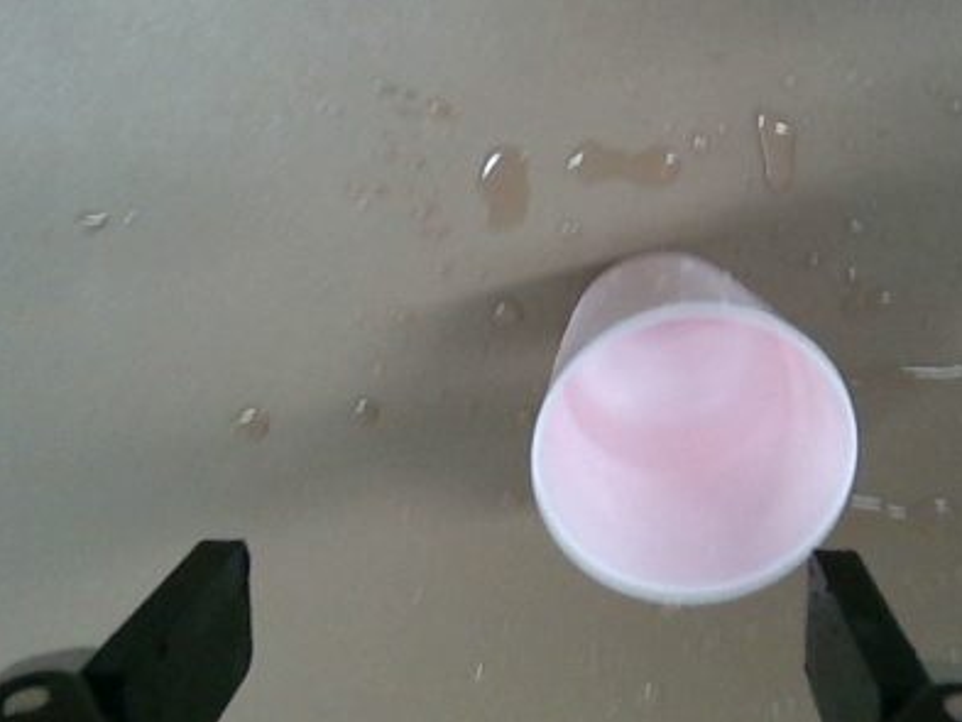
Input: How far is the cup from where the fingertips are?
(a) 3.4 inches (b) 2.1 inches (c) 5.3 inches (d) 8.5 inches
Output: c
